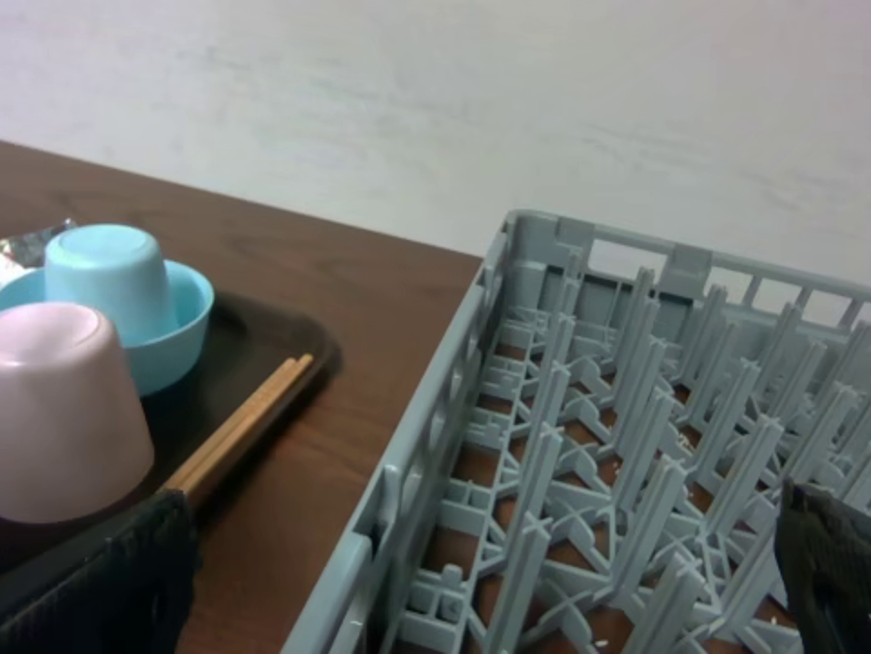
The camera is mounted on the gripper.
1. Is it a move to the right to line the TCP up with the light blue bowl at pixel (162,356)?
No
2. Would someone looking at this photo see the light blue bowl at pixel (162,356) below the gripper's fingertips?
No
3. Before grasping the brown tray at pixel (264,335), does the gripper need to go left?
Yes
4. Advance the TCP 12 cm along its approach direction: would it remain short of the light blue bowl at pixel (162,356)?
Yes
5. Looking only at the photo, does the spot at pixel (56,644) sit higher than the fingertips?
No
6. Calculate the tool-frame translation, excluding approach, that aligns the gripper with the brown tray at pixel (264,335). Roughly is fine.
Left by 16 cm / down by 11 cm
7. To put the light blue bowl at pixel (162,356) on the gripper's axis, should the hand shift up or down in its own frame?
Down
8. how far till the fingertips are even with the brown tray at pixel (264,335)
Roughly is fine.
Around 32 cm
